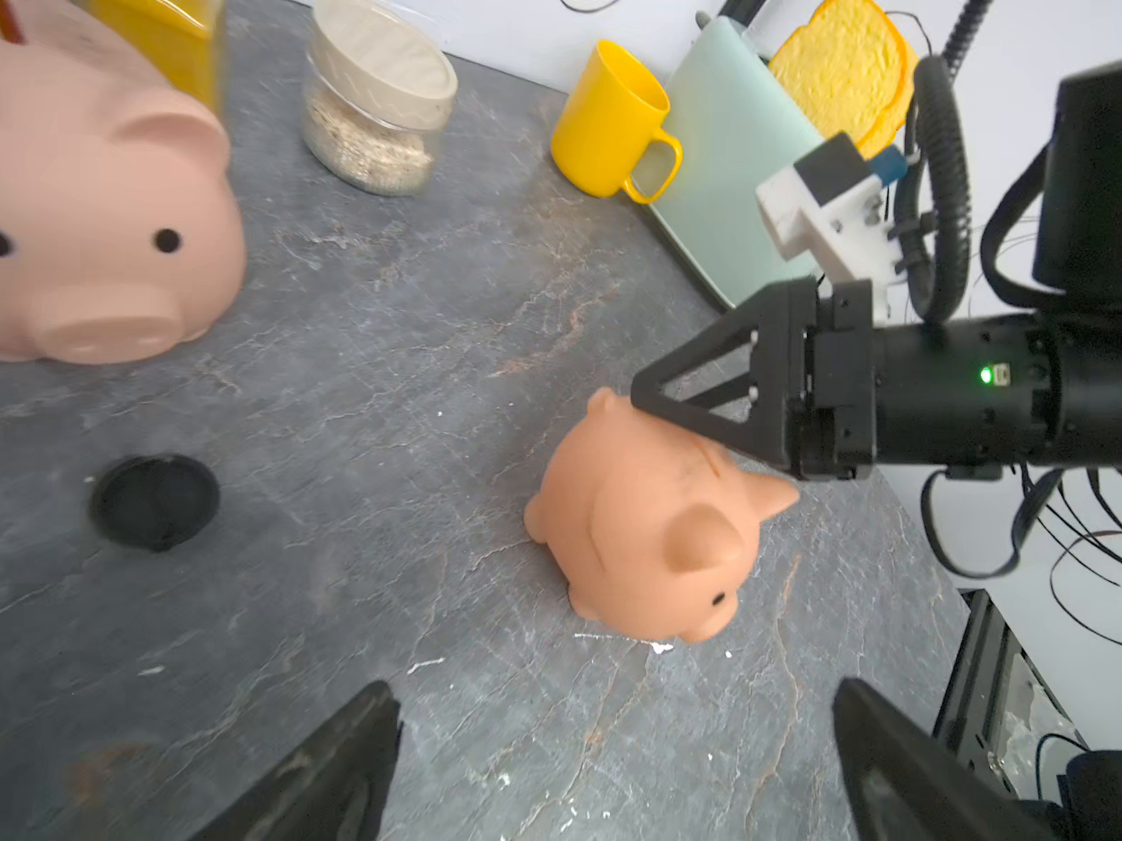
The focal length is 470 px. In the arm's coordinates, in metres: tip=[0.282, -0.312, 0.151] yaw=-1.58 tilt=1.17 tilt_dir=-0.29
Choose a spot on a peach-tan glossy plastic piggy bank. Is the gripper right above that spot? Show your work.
Peach-tan glossy plastic piggy bank: at (92, 212)
Spot straight below the gripper: (417, 738)
Offset right in the picture: about -0.144 m
Offset up in the picture: about 0.117 m
Picture right, in the arm's axes = (cos(yaw), sin(yaw)) = (cos(-1.58), sin(-1.58)) = (-0.009, -1.000)
Picture up, in the arm's axes = (-sin(yaw), cos(yaw)) = (1.000, -0.009)
Move = offset right * picture right + offset up * picture up = -0.144 * (-0.009, -1.000) + 0.117 * (1.000, -0.009) = (0.118, 0.143) m
New position = tip + move = (0.282, -0.312) + (0.118, 0.143) = (0.400, -0.169) m
Distance to move = sqrt(0.118^2 + 0.143^2) = 0.185 m
Lined up (within 0.02 m)? 0.185 >= 0.02, so no
